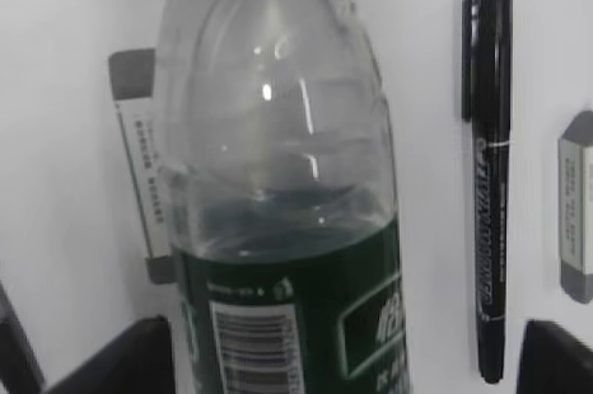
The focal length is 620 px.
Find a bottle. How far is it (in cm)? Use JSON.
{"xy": [275, 144], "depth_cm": 14.5}
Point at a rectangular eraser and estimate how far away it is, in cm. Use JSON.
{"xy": [587, 146], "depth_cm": 20.6}
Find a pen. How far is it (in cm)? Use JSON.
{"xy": [488, 10], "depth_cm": 18.8}
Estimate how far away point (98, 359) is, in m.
0.100
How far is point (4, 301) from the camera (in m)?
0.180
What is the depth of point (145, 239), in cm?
18.0
